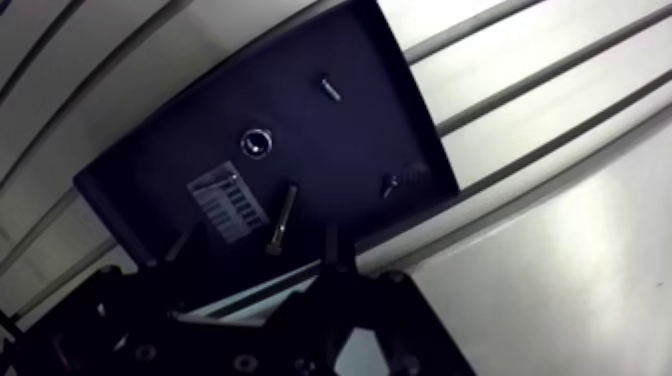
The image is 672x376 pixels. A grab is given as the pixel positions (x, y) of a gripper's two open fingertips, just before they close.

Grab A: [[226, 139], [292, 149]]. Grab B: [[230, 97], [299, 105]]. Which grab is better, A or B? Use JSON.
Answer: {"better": "A", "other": "misses"}

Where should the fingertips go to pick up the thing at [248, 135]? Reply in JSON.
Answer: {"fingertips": [[230, 122], [287, 154]]}

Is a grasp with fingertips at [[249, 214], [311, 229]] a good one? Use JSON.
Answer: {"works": true}

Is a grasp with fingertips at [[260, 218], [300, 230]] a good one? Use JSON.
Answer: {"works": true}

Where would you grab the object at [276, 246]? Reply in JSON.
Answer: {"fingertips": [[263, 208], [304, 220]]}

